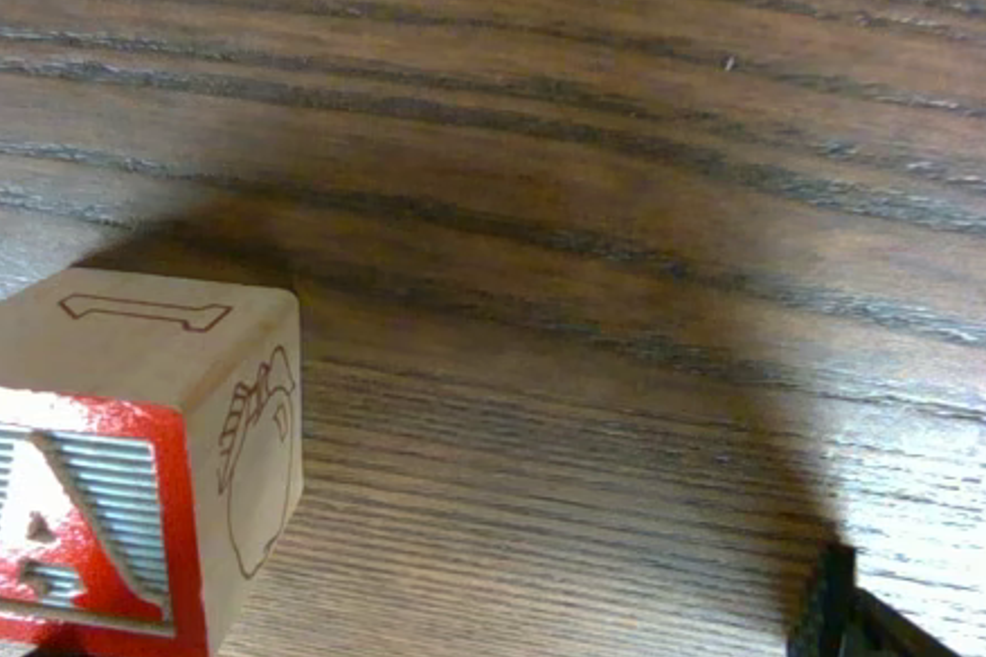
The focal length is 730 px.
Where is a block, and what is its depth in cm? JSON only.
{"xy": [84, 421], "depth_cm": 6.1}
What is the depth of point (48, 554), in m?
0.07
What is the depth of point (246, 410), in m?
0.07
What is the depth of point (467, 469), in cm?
9.5
